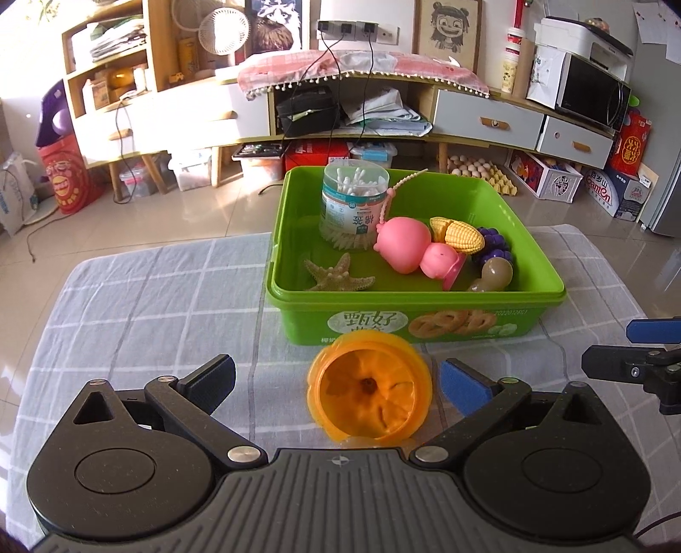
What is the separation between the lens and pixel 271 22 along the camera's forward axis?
34.05 inches

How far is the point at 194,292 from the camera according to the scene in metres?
0.298

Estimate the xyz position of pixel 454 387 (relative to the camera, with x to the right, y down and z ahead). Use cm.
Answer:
(4.8, 4.2, 12.3)

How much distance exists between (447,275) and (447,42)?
1.226 m

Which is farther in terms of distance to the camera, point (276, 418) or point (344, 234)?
point (344, 234)

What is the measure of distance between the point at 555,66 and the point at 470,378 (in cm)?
135.2

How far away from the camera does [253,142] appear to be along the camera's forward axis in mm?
1043

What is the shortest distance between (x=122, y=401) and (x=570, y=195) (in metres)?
1.653

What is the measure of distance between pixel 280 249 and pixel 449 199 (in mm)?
245

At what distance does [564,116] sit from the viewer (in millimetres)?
921

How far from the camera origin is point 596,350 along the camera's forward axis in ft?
0.429

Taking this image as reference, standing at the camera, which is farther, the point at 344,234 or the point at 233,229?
the point at 233,229

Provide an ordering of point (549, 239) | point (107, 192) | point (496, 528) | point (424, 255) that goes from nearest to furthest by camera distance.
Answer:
point (496, 528) < point (424, 255) < point (549, 239) < point (107, 192)

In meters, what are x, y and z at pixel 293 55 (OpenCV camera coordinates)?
(-0.156, -0.779, 0.856)

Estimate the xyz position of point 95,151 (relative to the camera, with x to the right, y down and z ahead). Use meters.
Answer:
(-0.922, -0.514, 0.852)

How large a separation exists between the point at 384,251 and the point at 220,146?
962 millimetres

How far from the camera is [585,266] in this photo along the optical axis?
0.358 m

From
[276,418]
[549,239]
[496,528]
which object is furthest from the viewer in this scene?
[549,239]

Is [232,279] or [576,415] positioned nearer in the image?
[576,415]

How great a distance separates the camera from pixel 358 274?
31.9cm

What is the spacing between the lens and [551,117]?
91.6cm

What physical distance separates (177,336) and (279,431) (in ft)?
0.429

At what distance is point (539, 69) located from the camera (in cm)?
86.7
